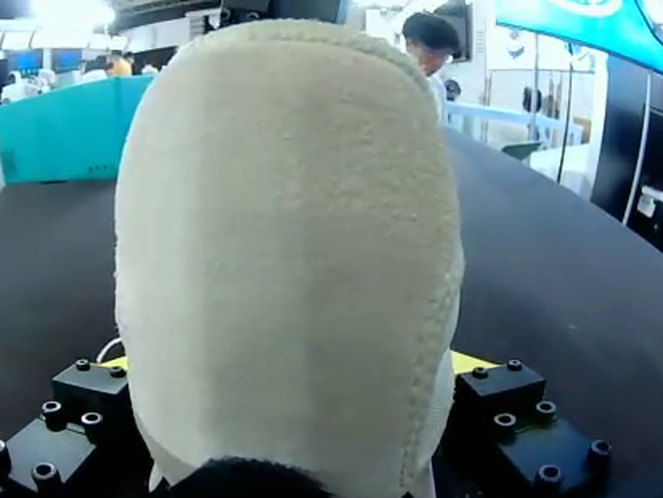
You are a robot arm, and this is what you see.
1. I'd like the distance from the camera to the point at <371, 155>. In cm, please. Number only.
4.9
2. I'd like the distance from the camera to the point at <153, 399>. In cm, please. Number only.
5.1
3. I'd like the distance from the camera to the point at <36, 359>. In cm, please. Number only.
11.7
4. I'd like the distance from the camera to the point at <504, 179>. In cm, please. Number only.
45.4
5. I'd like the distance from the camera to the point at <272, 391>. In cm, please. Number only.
4.8
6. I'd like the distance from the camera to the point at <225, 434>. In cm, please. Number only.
4.8
